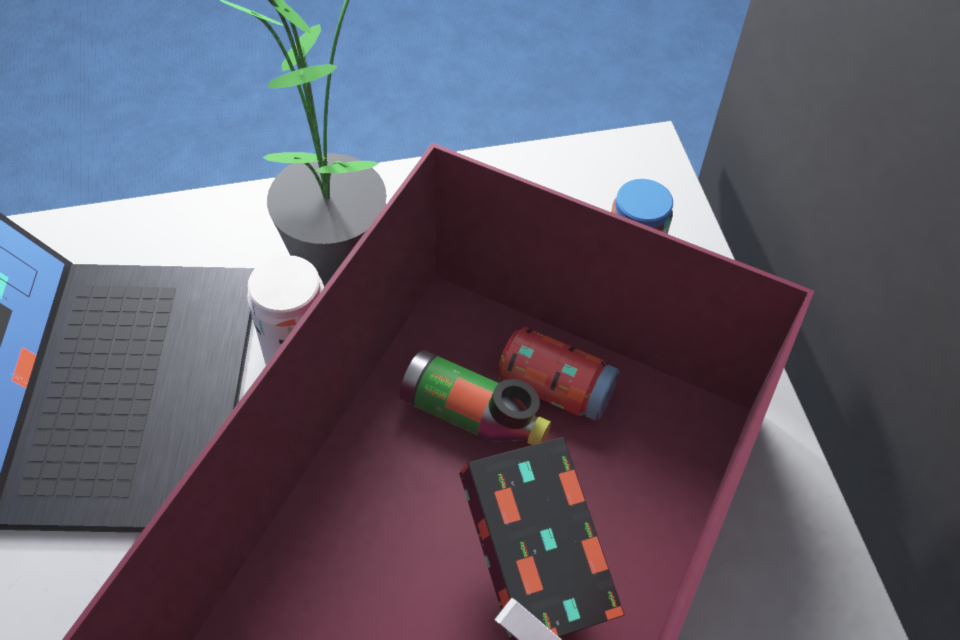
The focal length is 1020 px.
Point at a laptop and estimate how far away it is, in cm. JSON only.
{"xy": [109, 382], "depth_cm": 110.3}
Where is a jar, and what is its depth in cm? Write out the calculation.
Location: (559, 372)
Opposite edges: (504, 350), (610, 396)
Size in pixels = √((610 − 504)² + (396 − 350)²) = 116 px
Physical size ≈ 12.1 cm
Distance from the camera = focal length × physical size ÷ size in pixels = 1020 × 12.1 ÷ 116 = 106.4 cm
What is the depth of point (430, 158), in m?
1.03
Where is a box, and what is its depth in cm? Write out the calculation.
Location: (540, 537)
Opposite edges: (485, 559), (592, 523)
Size in pixels = √((592 − 485)² + (559 − 523)²) = 113 px
Physical size ≈ 10.2 cm
Distance from the camera = focal length × physical size ÷ size in pixels = 1020 × 10.2 ÷ 113 = 92.1 cm
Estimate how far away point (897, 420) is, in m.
1.07
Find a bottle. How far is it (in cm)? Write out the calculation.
Location: (463, 399)
Opposite edges: (465, 428), (487, 379)
Size in pixels = √((487 − 465)² + (428 − 379)²) = 54 px
Physical size ≈ 5.6 cm
Distance from the camera = focal length × physical size ÷ size in pixels = 1020 × 5.6 ÷ 54 = 105.8 cm
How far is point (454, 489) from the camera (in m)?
1.05
